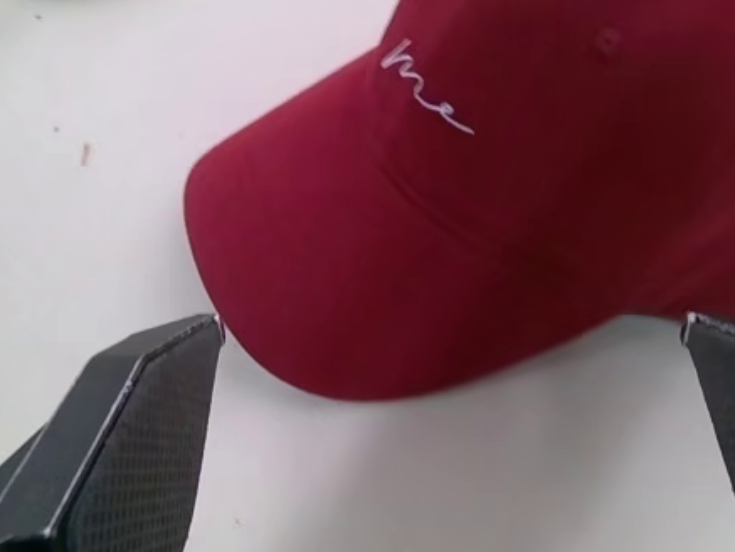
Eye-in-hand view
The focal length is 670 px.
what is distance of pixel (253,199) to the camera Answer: 23.8 cm.
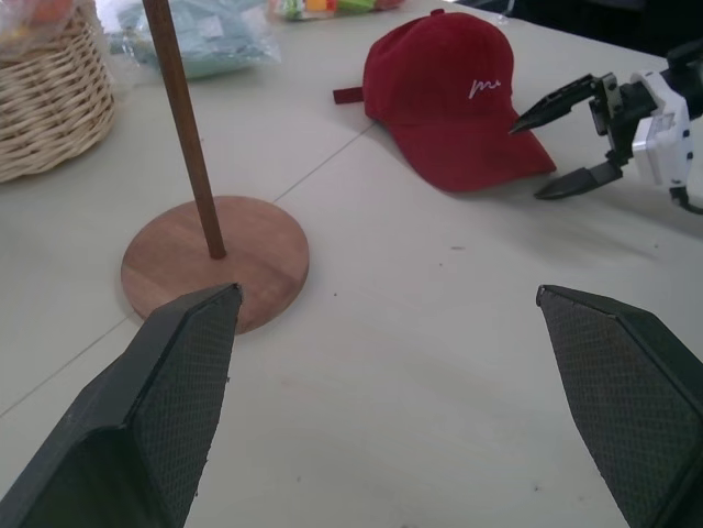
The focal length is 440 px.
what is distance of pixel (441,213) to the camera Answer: 37.8 cm.
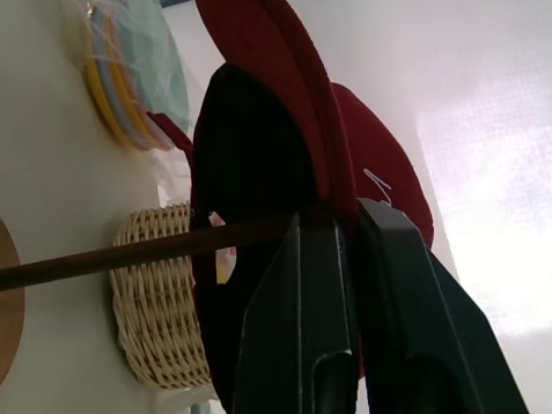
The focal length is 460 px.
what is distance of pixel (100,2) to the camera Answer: 40.3 cm.
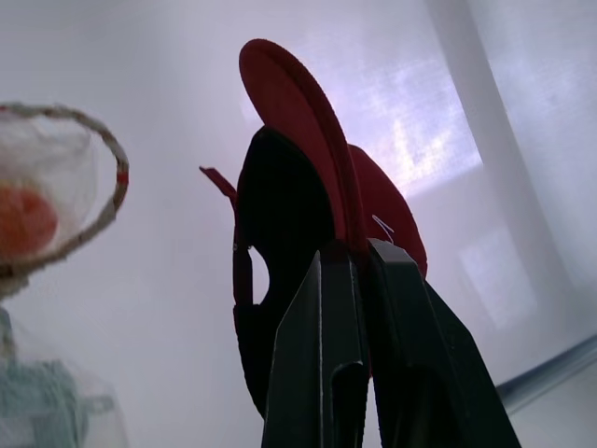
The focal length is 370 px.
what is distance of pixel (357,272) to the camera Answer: 8.6 cm.
